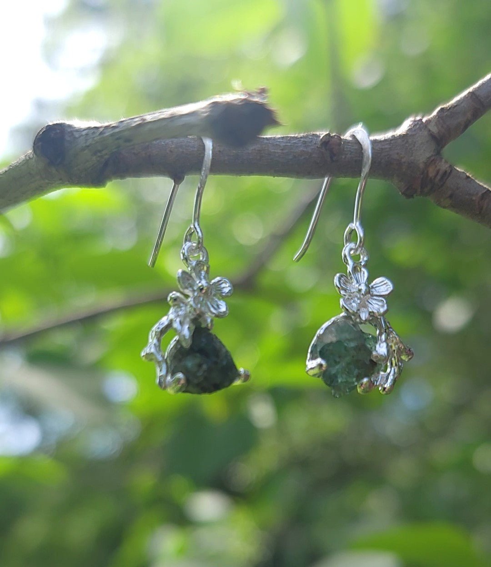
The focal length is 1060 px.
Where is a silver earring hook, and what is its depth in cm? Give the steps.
Location: (358, 199)
Opposite edges: (297, 261), (367, 131)
Size in the image = √((367 − 297)² + (261 − 131)²) = 148 px
Actual size ≈ 2.0 cm
Distance = focal length × actual size ÷ size in the image = 1060 × 2.0 ÷ 148 = 14.3 cm
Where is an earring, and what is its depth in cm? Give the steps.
Location: (359, 308)
Opposite edges: (348, 131), (359, 391)
Size in the image = √((359 − 348)² + (391 − 131)²) = 260 px
Actual size ≈ 3.5 cm
Distance = focal length × actual size ÷ size in the image = 1060 × 3.5 ÷ 260 = 14.3 cm
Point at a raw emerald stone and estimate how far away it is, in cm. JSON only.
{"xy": [344, 354], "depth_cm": 13.8}
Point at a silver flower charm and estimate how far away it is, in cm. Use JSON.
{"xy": [205, 290], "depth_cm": 14.1}
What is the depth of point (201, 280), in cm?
14.2
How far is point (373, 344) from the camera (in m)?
0.140
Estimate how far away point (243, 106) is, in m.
0.119
